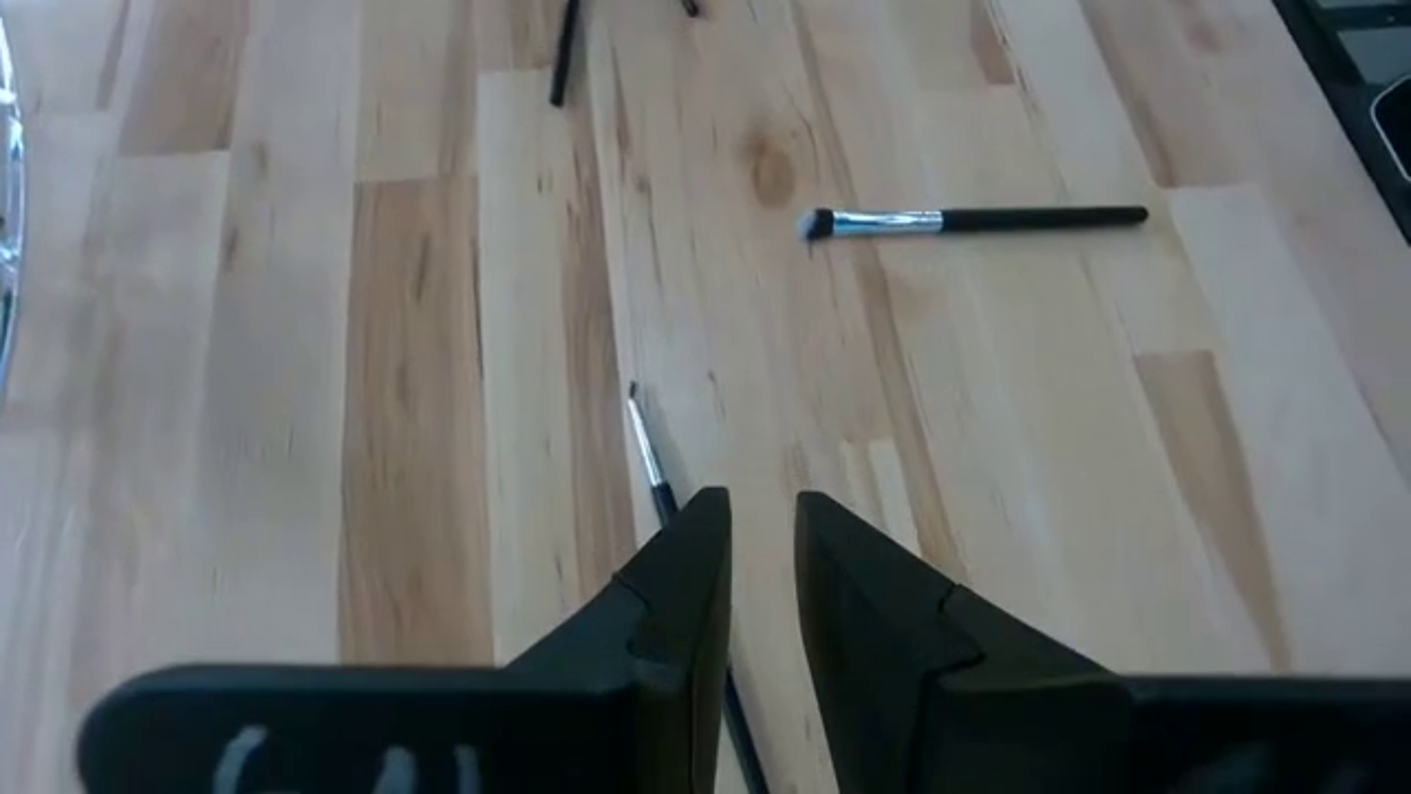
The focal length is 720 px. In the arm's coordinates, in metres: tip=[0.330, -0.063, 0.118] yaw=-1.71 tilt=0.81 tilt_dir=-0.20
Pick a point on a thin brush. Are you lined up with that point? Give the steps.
Thin brush: at (655, 455)
Spot straight below the gripper: (723, 636)
Offset right in the picture ≈ -0.022 m
Offset up in the picture ≈ 0.054 m
Picture right, in the arm's axes = (cos(yaw), sin(yaw)) = (cos(-1.71), sin(-1.71)) = (-0.139, -0.990)
Picture up, in the arm's axes = (-sin(yaw), cos(yaw)) = (0.990, -0.139)
Move = offset right * picture right + offset up * picture up = -0.022 * (-0.139, -0.990) + 0.054 * (0.990, -0.139) = (0.057, 0.014) m
New position = tip + move = (0.330, -0.063) + (0.057, 0.014) = (0.387, -0.049) m
Length of the move = sqrt(0.057^2 + 0.014^2) = 0.059 m
Lined up (within 0.02 m)? 0.059 >= 0.02, so no
